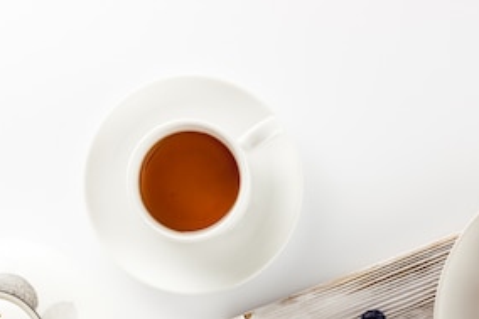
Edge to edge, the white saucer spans 5.9 inches.
